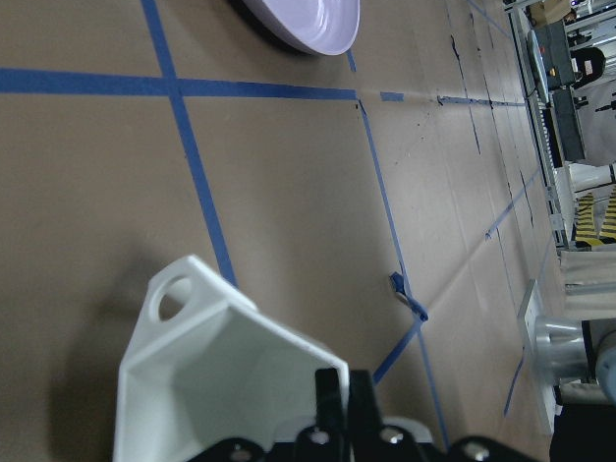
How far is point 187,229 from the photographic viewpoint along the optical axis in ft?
0.777

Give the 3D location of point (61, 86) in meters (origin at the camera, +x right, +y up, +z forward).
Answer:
(-0.104, 0.061, 0.192)

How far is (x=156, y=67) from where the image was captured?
23.7cm

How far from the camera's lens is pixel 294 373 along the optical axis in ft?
0.579

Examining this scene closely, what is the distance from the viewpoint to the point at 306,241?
0.325 meters

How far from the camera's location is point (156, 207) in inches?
8.77

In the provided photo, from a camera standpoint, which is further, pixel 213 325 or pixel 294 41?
pixel 294 41

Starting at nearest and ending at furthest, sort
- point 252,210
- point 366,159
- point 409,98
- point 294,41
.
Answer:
1. point 252,210
2. point 294,41
3. point 366,159
4. point 409,98

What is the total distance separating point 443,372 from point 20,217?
455 millimetres

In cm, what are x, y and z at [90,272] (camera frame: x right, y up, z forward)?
(-9.0, -1.7, 19.0)

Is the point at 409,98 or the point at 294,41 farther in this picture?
the point at 409,98

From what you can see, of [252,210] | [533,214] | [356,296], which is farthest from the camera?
[533,214]

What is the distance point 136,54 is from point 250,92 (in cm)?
8.6

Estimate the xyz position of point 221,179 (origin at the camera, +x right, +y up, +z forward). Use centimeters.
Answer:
(-5.0, 3.0, 26.4)

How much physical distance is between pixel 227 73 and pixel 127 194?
0.375 ft

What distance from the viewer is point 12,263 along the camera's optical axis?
16.6 cm

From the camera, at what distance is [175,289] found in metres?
0.209

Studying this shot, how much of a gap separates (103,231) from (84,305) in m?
0.032

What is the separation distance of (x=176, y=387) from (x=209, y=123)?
0.147 m

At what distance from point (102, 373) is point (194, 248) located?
2.97 inches

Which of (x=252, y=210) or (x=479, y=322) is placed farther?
(x=479, y=322)

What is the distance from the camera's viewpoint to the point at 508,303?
33.33 inches

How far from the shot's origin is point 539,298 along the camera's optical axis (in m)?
1.112
